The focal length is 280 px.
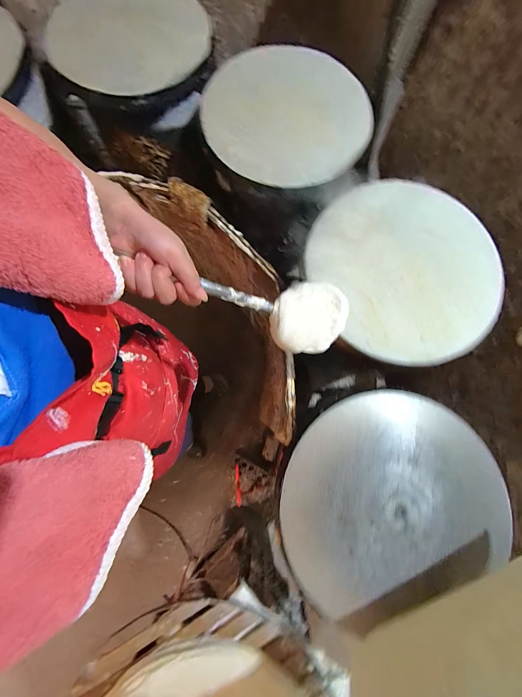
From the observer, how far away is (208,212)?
676mm

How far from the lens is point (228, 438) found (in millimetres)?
1385

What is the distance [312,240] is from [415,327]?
0.259m

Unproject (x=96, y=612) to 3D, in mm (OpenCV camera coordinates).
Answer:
(-727, 1167, 1233)

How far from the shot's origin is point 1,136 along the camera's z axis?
19.2 cm

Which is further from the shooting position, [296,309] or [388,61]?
[388,61]

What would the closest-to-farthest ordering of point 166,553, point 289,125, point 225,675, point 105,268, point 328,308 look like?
point 105,268
point 328,308
point 225,675
point 289,125
point 166,553

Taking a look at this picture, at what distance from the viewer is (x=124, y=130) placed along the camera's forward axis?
2.426ft

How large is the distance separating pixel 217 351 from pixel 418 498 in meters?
0.989

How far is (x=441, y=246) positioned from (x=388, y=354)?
256 millimetres

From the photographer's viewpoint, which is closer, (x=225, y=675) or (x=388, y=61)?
(x=225, y=675)

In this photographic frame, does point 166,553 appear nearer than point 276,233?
No

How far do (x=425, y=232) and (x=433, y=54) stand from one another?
0.978 m

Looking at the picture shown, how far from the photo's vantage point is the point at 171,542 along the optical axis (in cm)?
124.7

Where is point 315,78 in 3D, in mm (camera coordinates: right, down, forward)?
(123, -609, 629)

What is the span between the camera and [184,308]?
49.34 inches

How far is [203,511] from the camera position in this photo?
1.265 meters

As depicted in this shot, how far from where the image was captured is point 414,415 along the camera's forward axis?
492mm

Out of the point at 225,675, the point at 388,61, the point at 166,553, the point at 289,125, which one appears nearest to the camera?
the point at 225,675

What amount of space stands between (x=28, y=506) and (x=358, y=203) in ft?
2.141

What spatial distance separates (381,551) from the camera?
1.470 ft

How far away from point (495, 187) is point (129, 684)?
1.277 metres

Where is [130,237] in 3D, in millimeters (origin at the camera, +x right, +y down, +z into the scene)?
(-129, -109, 275)
